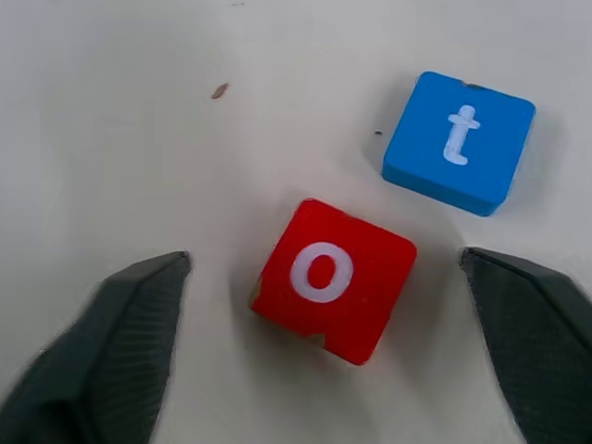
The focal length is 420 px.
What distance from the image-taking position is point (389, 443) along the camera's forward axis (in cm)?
9.6

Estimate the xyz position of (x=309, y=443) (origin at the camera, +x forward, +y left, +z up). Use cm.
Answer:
(9.8, -0.3, -5.3)

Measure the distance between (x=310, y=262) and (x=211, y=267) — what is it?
1.24 inches

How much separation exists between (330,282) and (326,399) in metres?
0.029

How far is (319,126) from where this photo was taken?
128 millimetres

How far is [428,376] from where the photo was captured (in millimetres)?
100

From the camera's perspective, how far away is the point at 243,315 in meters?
0.112

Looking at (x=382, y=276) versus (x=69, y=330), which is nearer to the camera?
(x=69, y=330)

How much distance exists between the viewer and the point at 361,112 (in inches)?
5.01

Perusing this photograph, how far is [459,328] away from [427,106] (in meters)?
0.058

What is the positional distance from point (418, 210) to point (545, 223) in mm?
33

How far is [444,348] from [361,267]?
29 mm

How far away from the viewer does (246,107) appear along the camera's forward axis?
13.5cm

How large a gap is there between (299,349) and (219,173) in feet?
0.188

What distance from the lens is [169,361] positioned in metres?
0.086

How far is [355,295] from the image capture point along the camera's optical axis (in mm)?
97

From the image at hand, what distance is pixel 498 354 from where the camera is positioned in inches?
3.29

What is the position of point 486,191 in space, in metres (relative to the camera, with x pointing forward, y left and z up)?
(0.102, -0.047, 0.007)

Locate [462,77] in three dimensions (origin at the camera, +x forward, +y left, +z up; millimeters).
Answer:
(126, -51, 44)

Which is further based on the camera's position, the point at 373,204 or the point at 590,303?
the point at 373,204

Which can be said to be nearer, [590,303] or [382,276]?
[590,303]
